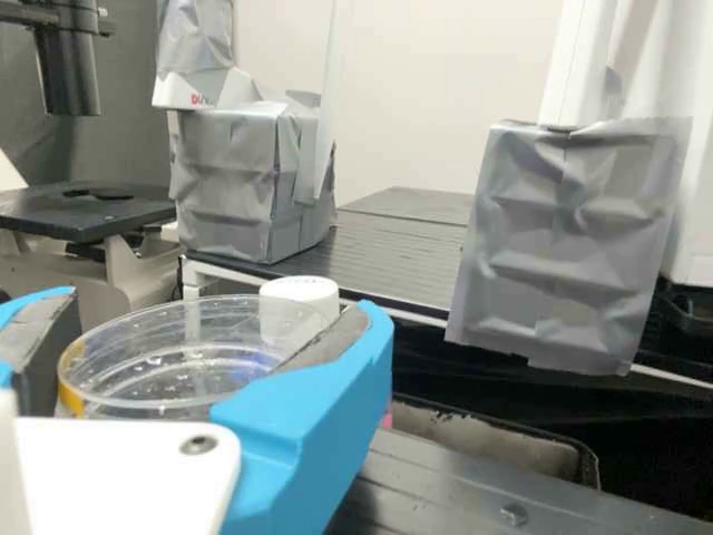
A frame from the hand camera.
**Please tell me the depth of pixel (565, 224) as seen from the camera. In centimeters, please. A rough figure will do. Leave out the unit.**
25

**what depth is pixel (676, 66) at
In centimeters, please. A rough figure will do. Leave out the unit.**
27

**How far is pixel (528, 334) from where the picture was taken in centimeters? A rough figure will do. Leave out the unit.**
28

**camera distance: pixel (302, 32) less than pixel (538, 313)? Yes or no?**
no

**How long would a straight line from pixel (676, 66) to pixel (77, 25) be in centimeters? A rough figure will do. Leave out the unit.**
47

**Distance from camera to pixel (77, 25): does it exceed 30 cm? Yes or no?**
yes

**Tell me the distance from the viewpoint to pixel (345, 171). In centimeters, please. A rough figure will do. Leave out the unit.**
98

